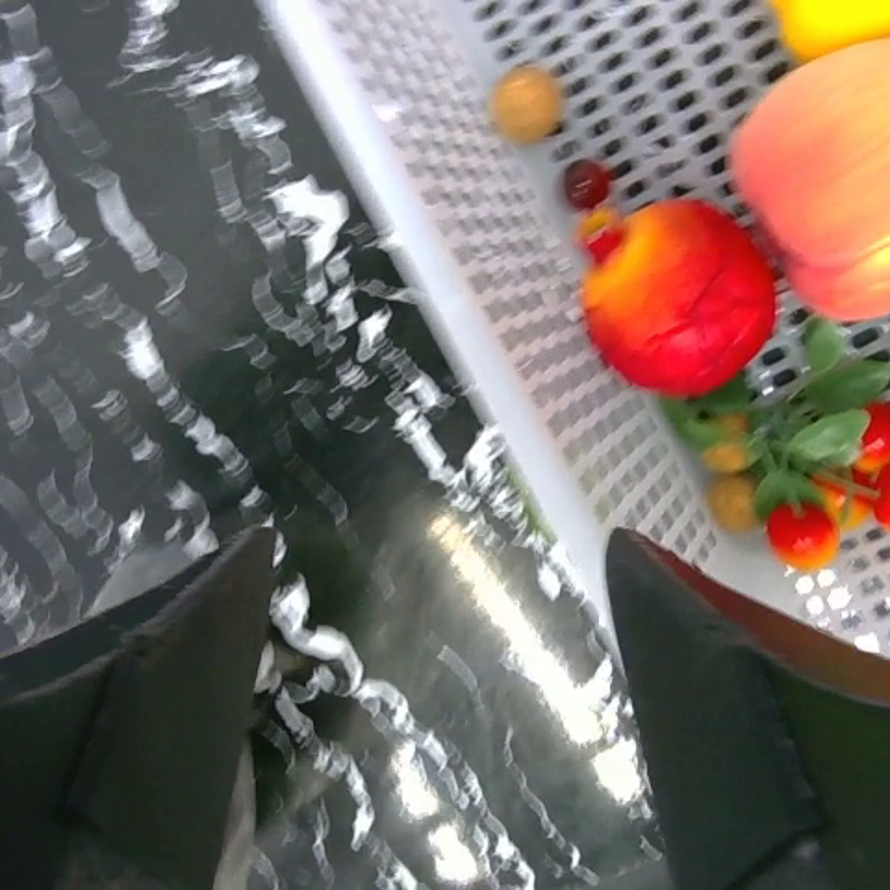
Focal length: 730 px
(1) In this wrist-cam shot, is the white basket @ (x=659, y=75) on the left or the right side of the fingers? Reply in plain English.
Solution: From the hand's current position, the white basket @ (x=659, y=75) is to the right.
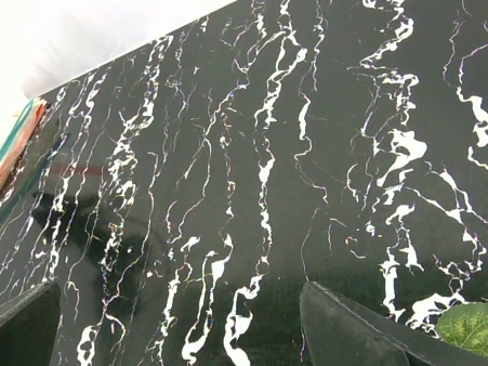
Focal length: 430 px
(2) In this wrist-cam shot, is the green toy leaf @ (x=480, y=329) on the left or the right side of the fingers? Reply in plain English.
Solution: From the hand's current position, the green toy leaf @ (x=480, y=329) is to the right.
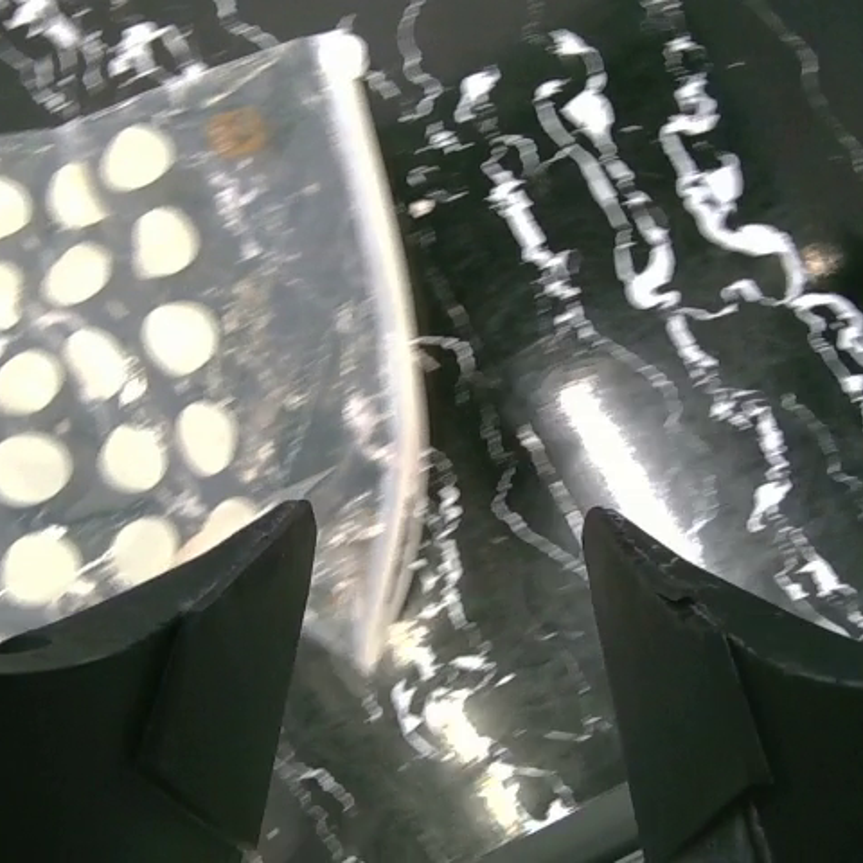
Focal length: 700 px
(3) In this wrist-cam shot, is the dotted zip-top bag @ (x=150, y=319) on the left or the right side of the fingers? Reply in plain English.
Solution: From the hand's current position, the dotted zip-top bag @ (x=150, y=319) is to the left.
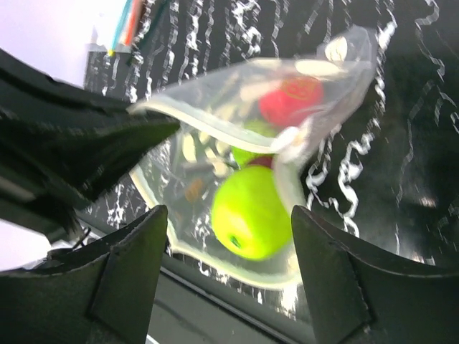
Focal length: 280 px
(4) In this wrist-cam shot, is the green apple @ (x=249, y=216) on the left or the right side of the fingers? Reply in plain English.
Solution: From the hand's current position, the green apple @ (x=249, y=216) is to the right.
